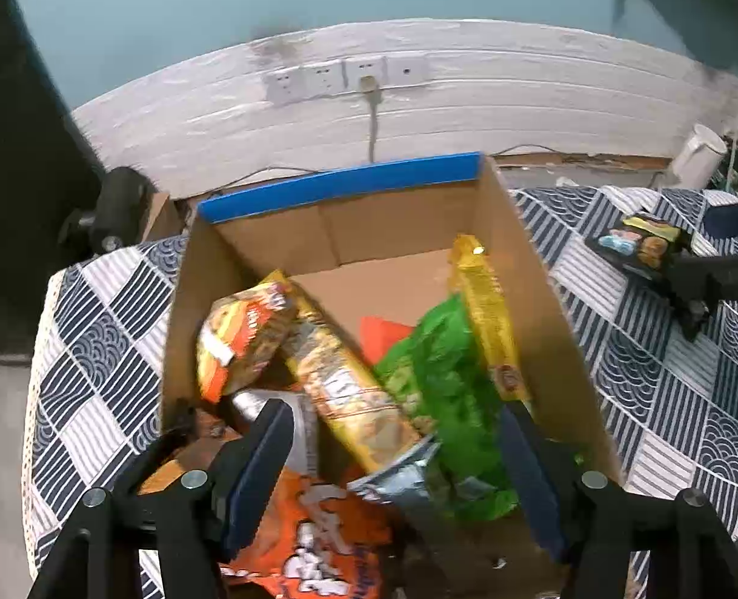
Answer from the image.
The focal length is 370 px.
Let me know the depth of the point at (250, 392). Measure in metres.
Around 0.233 m
Is the point at (506, 203) or the point at (572, 540) the nearer one?
The point at (572, 540)
camera to the point at (203, 391) distance pls
Measure in metres.
Around 0.219 m
How much distance lies between the point at (203, 391) and the point at (572, 540), point to point, in metres?
Around 0.222 m
Is it the point at (427, 473) or the point at (555, 404) that's farther from the camera?
The point at (555, 404)
If you measured straight from the point at (250, 392) to the point at (547, 303) with a ruler, what would you get, in metres?
Around 0.194 m
Estimate the distance that separates the point at (555, 404) and the point at (427, 473). Measure in metres.
Around 0.093 m
